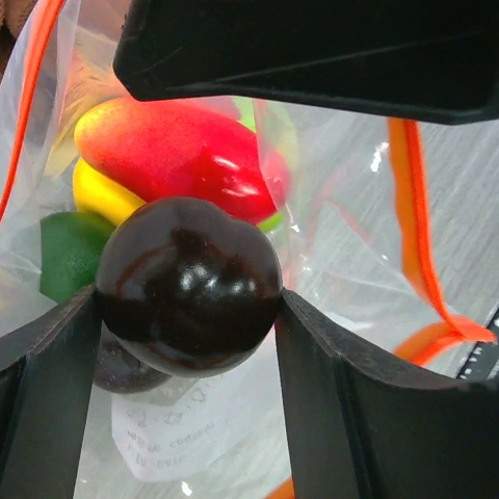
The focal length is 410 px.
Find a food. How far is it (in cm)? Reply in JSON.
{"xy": [188, 283], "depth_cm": 11.8}
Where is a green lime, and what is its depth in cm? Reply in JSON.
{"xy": [73, 236], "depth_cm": 22.7}
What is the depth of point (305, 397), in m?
0.103
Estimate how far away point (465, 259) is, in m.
0.340
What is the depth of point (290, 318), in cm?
12.0
